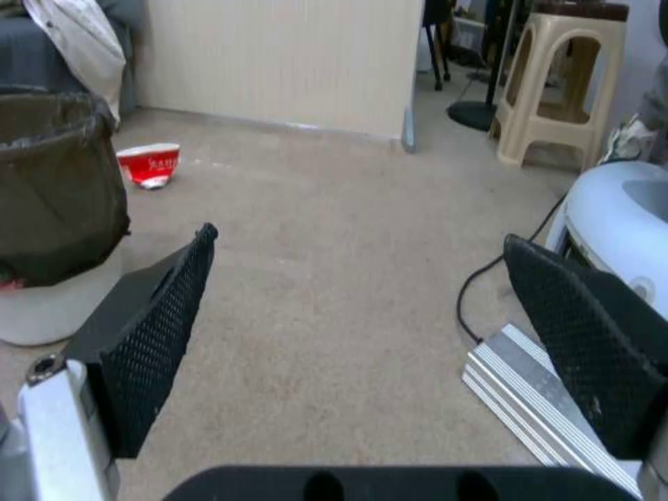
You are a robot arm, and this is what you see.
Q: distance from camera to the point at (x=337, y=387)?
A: Depth: 52.1 cm.
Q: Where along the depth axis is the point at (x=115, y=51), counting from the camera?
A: Estimated at 118.0 cm.
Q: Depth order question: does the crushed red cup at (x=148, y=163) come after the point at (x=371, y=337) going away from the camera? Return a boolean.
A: True
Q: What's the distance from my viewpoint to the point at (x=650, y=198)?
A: 53.7 cm or so.
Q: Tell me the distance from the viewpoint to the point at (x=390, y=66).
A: It's roughly 138.3 cm from the lens.
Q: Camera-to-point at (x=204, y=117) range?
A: The depth is 147.7 cm.
